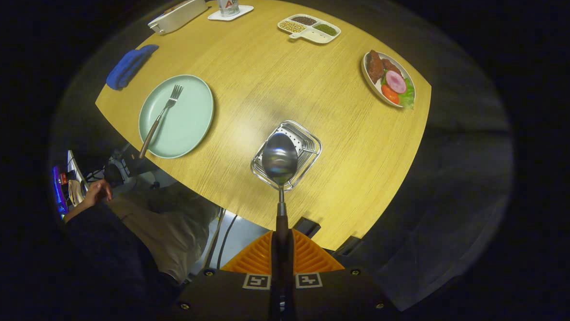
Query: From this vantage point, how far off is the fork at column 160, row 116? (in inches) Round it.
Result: Around 11 in.
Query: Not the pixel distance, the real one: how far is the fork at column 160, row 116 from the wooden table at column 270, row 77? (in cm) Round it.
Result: Roughly 27 cm.
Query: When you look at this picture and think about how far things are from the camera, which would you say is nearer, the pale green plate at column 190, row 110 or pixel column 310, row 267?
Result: Pixel column 310, row 267, by the look of it.
